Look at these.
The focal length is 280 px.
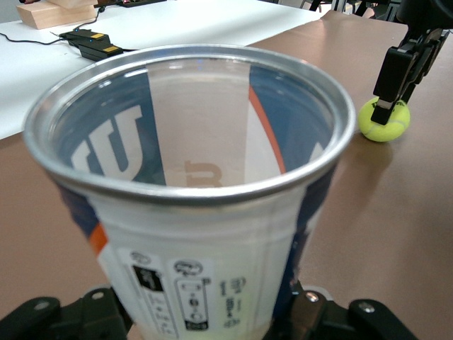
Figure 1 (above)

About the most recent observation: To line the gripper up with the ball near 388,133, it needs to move 24.2 cm to the right.
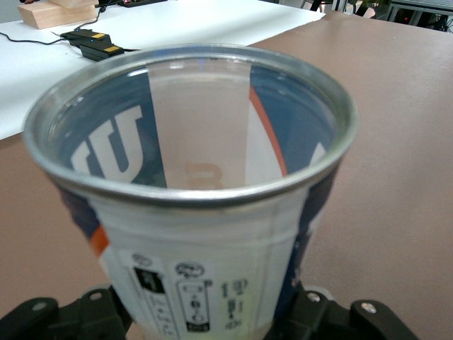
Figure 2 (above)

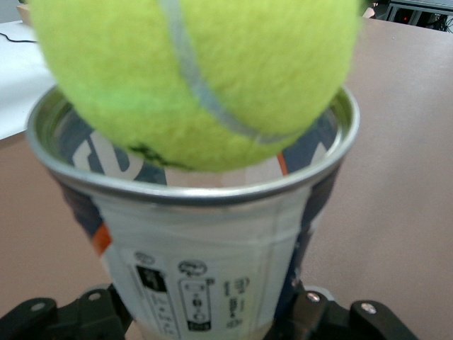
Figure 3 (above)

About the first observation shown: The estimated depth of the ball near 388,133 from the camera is 39.7 cm.
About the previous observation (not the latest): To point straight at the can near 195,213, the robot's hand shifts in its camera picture up.
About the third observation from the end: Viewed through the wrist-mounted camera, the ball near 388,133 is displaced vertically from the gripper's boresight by 9.9 cm up.
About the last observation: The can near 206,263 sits 10.6 cm from the gripper's fingertips.
